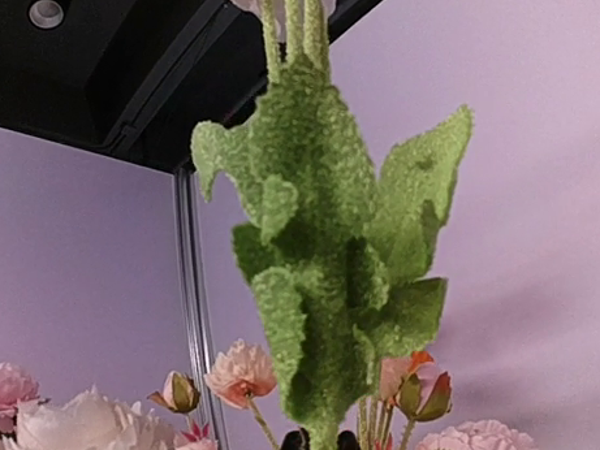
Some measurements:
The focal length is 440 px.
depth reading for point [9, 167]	0.60 meters
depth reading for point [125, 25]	2.52 meters
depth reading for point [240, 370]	0.25 meters
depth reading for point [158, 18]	2.52 meters
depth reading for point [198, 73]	2.81 meters
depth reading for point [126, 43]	2.65 meters
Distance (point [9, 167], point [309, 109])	0.71 meters
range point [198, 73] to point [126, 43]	0.55 meters
